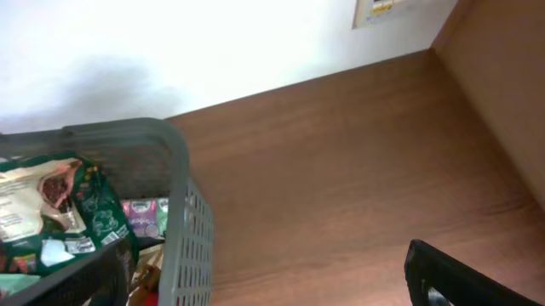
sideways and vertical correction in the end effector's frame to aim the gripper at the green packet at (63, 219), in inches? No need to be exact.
Left: 12 inches and down: 7 inches
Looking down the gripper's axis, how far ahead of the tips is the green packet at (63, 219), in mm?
245 millimeters
